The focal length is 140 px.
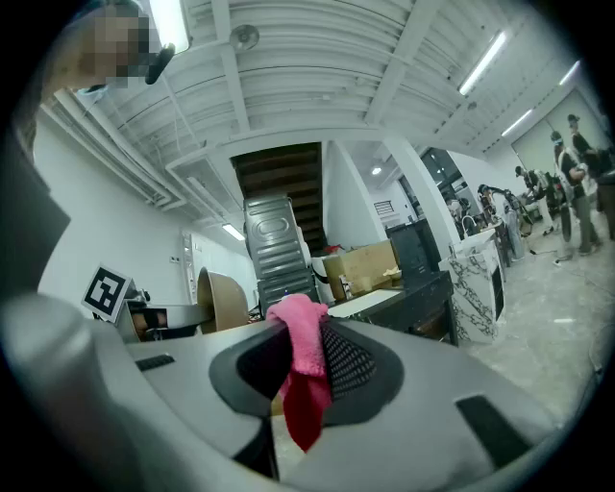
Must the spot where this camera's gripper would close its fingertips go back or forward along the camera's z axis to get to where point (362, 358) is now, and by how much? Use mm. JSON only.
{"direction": "back", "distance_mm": 50}

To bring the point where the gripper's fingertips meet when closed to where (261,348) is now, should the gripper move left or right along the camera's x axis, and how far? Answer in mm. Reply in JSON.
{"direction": "left", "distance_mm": 18}

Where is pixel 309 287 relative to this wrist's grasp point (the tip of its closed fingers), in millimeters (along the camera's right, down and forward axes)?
(14, 347, 1152)

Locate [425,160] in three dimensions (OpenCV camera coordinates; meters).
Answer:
(3.777, -2.673, 3.588)

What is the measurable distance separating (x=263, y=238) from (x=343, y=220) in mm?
1266

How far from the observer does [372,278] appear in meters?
1.11

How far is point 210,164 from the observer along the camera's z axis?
4.723ft

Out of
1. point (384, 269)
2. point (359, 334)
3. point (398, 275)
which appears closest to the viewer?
point (359, 334)

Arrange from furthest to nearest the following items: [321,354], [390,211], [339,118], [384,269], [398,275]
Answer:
[390,211]
[339,118]
[384,269]
[398,275]
[321,354]

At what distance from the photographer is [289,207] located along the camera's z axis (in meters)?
1.42

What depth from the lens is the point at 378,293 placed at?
865 millimetres

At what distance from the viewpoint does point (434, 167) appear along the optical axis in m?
3.34

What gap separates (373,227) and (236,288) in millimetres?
1534

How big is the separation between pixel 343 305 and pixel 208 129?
218.4cm

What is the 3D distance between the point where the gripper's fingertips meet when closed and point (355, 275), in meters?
1.07

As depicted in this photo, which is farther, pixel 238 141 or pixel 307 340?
pixel 238 141

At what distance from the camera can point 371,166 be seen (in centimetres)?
313.3

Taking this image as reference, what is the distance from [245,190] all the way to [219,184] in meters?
0.44

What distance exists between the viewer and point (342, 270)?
112.0cm

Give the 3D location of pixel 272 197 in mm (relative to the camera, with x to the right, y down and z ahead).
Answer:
(-374, -465, 1418)

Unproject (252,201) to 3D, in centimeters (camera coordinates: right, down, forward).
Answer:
(-57.5, -42.2, 138.0)

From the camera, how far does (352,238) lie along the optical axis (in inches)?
78.88

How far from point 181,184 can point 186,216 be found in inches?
42.68

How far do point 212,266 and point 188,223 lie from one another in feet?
3.40

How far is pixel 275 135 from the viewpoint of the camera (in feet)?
4.57

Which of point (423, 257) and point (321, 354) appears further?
point (423, 257)

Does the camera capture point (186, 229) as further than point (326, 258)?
Yes
